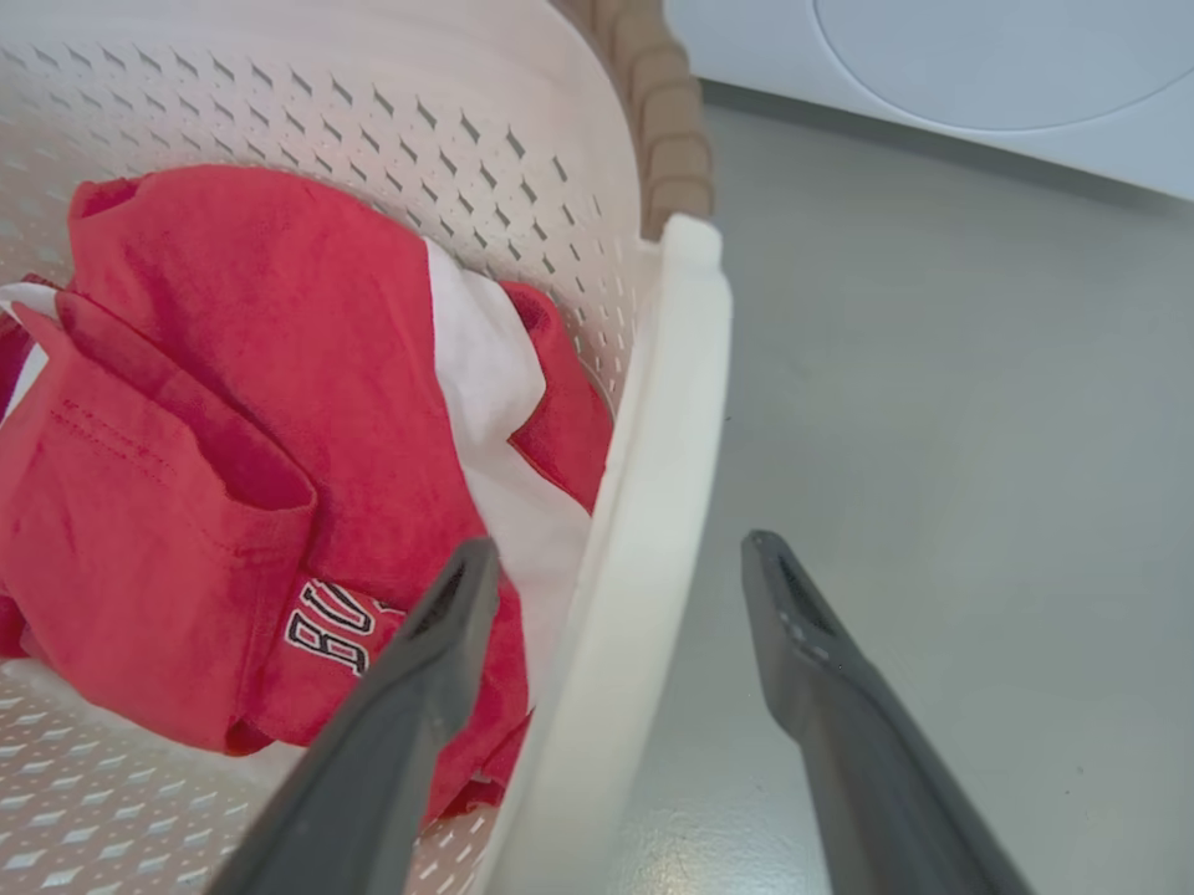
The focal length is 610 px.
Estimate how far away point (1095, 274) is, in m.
0.223
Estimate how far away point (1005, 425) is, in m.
0.223
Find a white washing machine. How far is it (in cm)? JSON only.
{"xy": [1192, 97], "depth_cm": 15.1}
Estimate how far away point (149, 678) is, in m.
0.164
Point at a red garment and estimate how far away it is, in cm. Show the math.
Location: (197, 526)
Edge pixels: (129, 716), (321, 187)
Size in pixels = sqrt((321 - 129)**2 + (716 - 187)**2) = 563 px
Actual size ~ 15.9 cm
Depth = focal length * actual size / size in pixels = 610 * 15.9 / 563 = 17.2 cm
